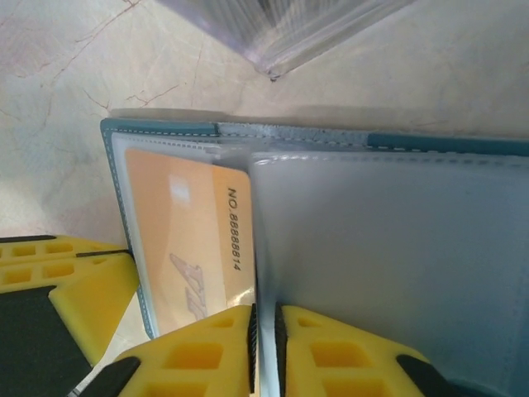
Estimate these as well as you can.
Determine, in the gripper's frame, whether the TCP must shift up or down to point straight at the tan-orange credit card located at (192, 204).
It's up.
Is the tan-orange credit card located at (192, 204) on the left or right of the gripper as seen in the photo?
Left, I think.
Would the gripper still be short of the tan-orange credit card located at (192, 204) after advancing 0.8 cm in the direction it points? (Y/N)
Y.
